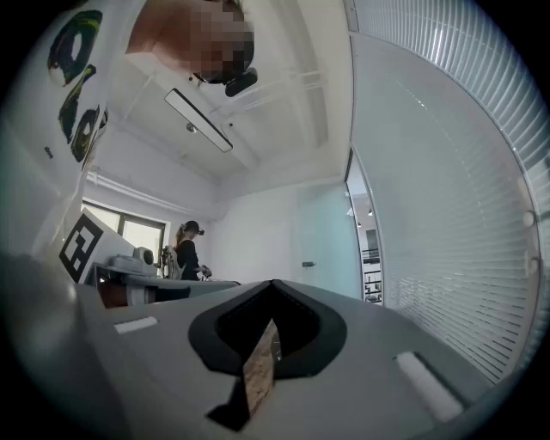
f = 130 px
The depth at the spot at 308,127 is 2.00 meters.
The spot at 351,107 lies at roughly 0.83 meters from the camera.
From the viewpoint of this photo, the spot at 357,150 is 1.08 meters away.
